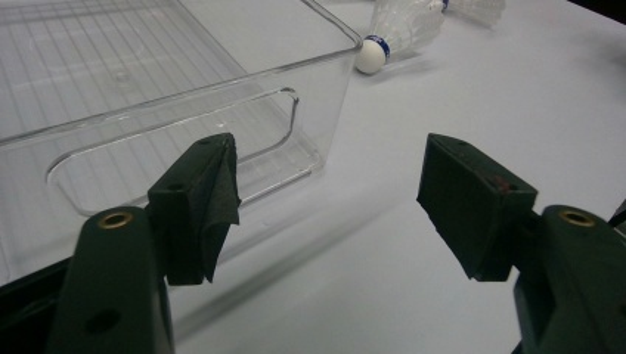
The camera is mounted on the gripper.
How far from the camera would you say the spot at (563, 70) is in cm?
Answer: 32.7 cm
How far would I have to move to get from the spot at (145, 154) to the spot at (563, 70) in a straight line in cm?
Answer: 39.4 cm
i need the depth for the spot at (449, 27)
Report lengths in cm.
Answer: 35.0 cm
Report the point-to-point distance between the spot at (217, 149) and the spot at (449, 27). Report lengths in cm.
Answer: 34.9 cm
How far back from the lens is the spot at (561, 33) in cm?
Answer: 39.2 cm
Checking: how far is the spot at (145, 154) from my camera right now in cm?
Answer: 17.7 cm
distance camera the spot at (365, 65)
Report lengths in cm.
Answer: 25.3 cm
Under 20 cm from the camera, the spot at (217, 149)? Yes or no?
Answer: Yes
